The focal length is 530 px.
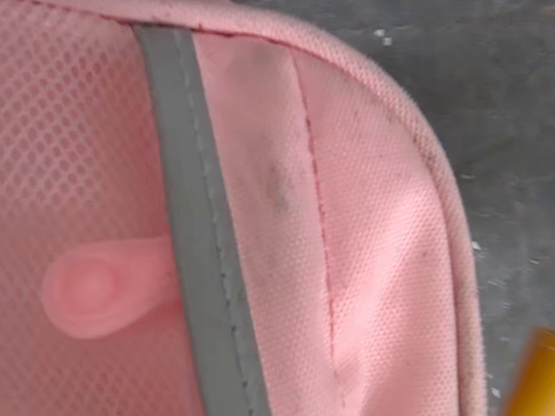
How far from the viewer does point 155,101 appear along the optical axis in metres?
0.084

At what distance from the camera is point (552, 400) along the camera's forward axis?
0.503 feet

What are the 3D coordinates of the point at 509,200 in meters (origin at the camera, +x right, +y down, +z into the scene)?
(0.175, -0.003, 0.407)

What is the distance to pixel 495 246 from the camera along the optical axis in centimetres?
39.4

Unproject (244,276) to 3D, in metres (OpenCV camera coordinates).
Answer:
(-0.005, 0.010, 0.083)

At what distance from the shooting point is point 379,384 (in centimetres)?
11.1

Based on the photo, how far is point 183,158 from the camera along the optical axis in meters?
0.083

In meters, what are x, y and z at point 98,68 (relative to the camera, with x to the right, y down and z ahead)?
(-0.030, -0.021, 0.095)

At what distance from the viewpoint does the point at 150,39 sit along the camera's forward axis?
8.8 cm

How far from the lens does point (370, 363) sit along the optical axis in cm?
11.2

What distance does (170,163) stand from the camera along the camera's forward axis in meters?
0.082

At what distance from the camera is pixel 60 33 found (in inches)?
3.72
